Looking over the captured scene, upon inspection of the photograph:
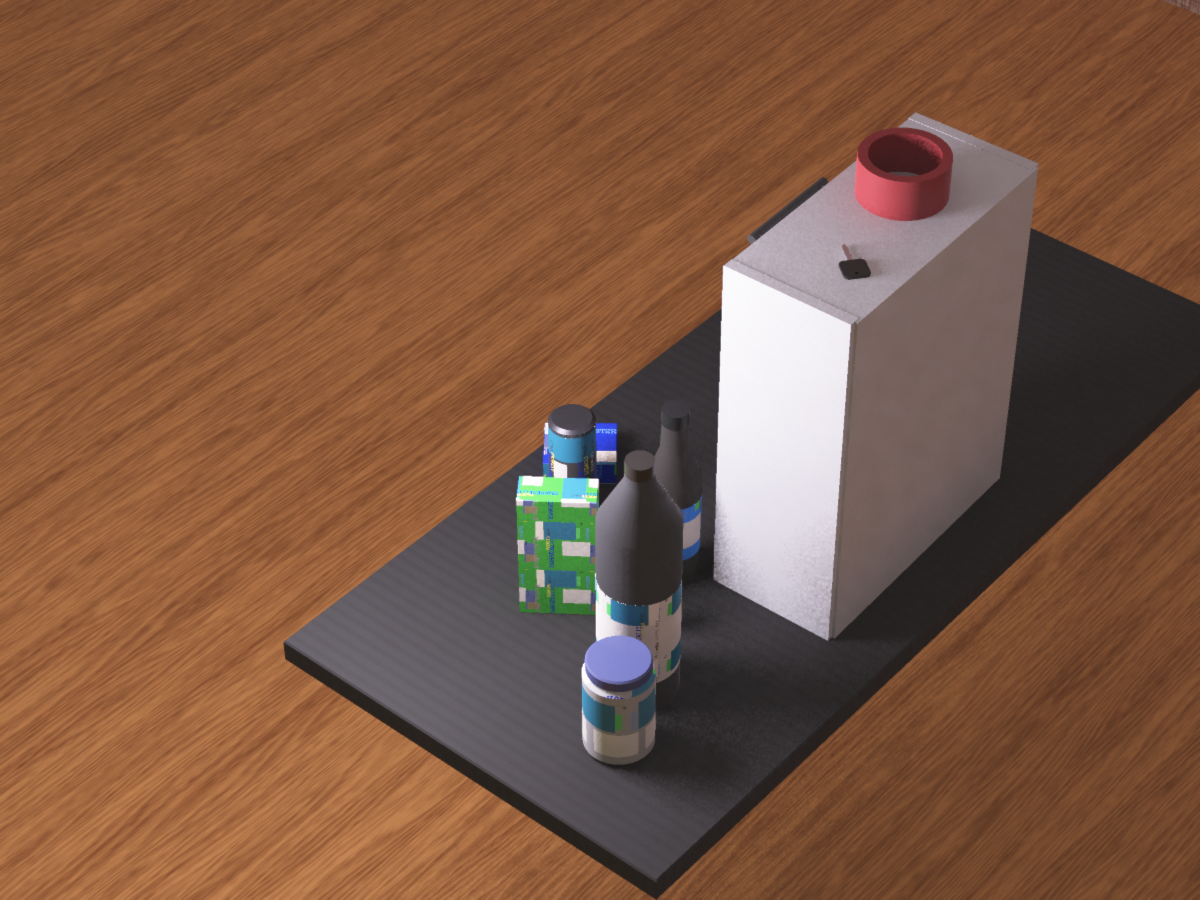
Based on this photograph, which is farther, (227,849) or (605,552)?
(227,849)

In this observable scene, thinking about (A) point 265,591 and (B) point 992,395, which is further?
(A) point 265,591

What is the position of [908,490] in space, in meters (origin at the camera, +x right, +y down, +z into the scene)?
(0.330, 0.043, 2.934)

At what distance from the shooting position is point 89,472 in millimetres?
4519

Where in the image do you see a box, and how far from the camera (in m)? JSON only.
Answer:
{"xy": [557, 544], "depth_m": 2.902}

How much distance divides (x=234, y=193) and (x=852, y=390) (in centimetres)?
260.6

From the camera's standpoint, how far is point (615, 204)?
508.0cm

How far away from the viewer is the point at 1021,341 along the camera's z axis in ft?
10.90

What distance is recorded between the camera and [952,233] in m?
2.77

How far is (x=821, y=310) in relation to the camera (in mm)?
2672

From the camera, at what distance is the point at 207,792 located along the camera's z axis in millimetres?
3987

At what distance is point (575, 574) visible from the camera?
9.612ft

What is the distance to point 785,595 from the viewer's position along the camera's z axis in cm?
294.3

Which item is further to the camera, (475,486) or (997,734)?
(475,486)

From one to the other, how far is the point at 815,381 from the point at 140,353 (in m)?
2.26

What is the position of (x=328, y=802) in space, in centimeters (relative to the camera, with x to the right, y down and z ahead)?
(-39.3, 51.0, 397.1)

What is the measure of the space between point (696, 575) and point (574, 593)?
147 mm

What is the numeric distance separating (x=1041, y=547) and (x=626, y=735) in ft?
5.74
